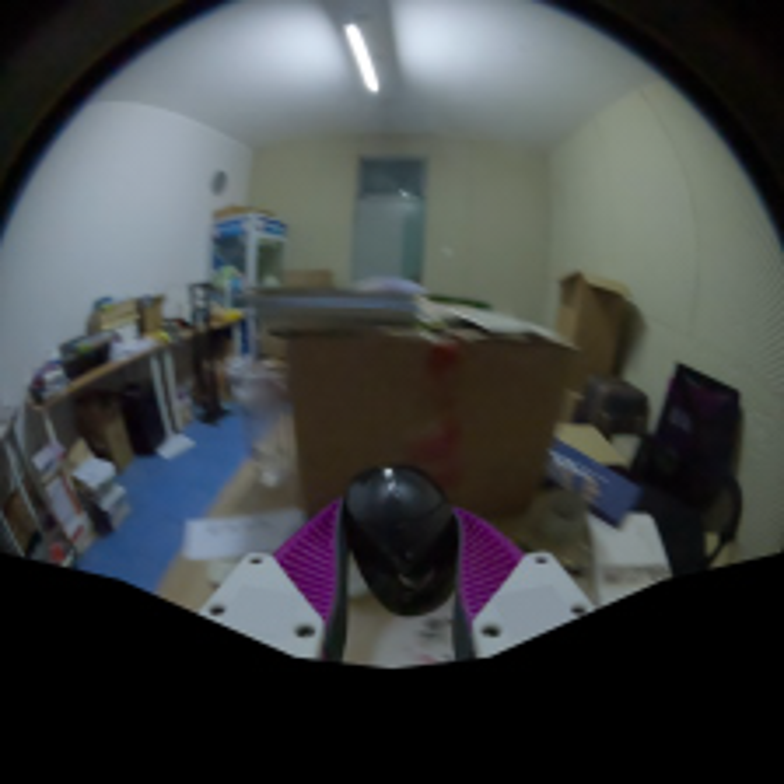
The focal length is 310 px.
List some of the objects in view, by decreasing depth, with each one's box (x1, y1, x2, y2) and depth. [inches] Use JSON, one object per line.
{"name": "large cardboard box", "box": [556, 273, 630, 392], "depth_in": 67.6}
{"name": "clear plastic bag", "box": [228, 357, 294, 486], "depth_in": 19.6}
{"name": "blue box", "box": [546, 441, 640, 525], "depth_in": 19.3}
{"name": "white paper sheet", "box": [182, 508, 304, 560], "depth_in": 17.0}
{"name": "large cardboard box", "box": [287, 329, 574, 518], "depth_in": 16.4}
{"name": "white paper sheet", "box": [368, 598, 455, 668], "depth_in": 10.7}

